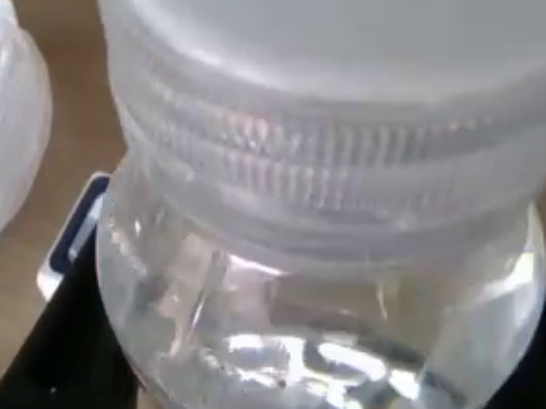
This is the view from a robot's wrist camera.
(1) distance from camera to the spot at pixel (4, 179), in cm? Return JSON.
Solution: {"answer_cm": 50.3}
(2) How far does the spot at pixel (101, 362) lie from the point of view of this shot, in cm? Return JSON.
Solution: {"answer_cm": 8.4}
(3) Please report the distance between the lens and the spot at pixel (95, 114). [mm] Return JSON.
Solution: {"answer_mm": 648}
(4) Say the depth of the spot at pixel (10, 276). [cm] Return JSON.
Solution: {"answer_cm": 53.7}
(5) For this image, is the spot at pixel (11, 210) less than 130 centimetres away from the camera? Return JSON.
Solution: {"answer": true}
